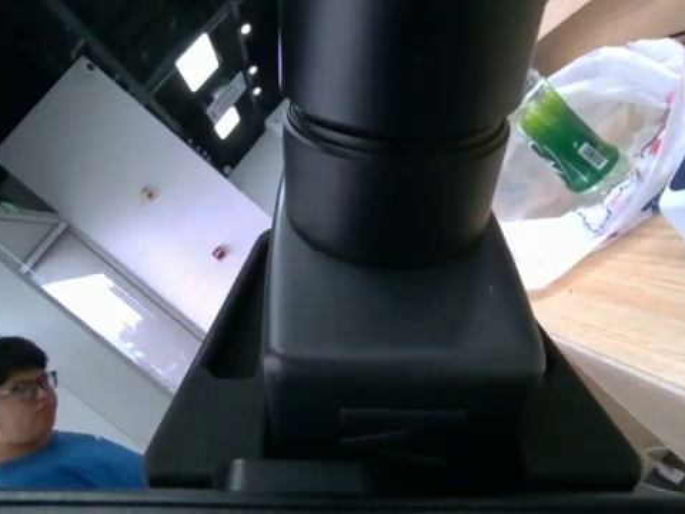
**Estimate the camera's range to pixel column 103, row 140. Measure in meters.**
3.08 m

**From where the camera stands, is pixel column 610, row 203 or pixel column 507, row 219 closer?**
pixel column 610, row 203

**Pixel column 587, row 66: less than 0.27 m from camera?**
nope

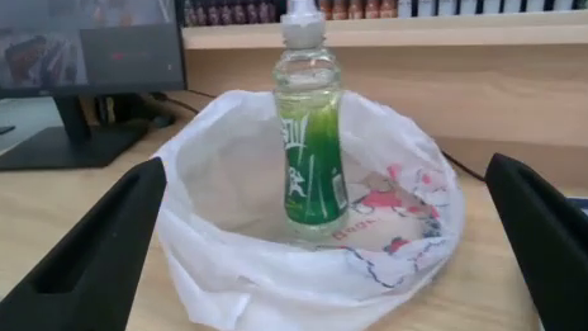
**Estimate the camera's range to pixel column 455, row 166. Measure in meters.**
0.54 m

**From where the camera stands, is pixel column 378, row 99 or pixel column 308, row 317 closer?**
pixel column 308, row 317

**Pixel column 303, row 313: less than 0.12 m from camera?**
nope

